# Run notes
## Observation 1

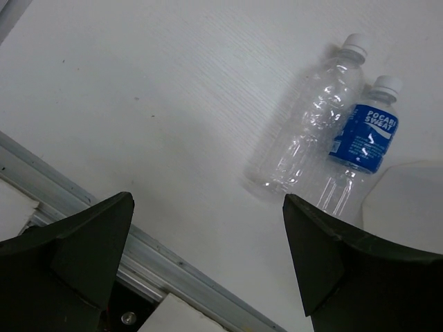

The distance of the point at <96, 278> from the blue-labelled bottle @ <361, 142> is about 30.4 centimetres.
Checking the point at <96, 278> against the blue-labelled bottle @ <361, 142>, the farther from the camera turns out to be the blue-labelled bottle @ <361, 142>.
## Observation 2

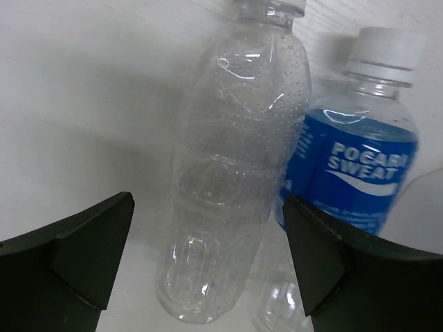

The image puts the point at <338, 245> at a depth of 8.2 centimetres.
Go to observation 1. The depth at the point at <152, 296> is 37.8 centimetres.
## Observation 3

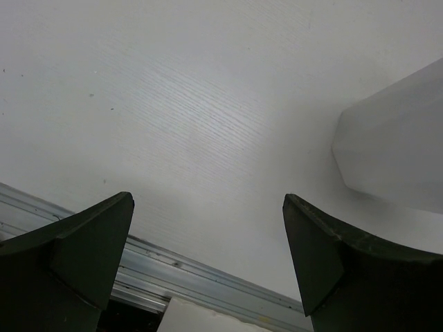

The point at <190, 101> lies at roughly 35.3 centimetres from the camera.
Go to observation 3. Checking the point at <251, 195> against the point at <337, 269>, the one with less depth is the point at <337, 269>.
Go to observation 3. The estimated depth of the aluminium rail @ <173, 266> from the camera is 34.2 centimetres.
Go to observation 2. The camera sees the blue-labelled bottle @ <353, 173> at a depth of 12.8 centimetres.
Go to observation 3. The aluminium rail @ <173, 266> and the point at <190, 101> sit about 21.2 centimetres from each other.
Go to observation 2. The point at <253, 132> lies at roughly 15.8 centimetres from the camera.
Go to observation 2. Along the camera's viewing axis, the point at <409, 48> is 11.7 centimetres out.
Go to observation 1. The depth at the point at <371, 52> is 34.8 centimetres.
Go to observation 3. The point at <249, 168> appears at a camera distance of 37.1 centimetres.
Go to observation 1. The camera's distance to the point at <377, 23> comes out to 34.3 centimetres.
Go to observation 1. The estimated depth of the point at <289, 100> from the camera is 35.1 centimetres.
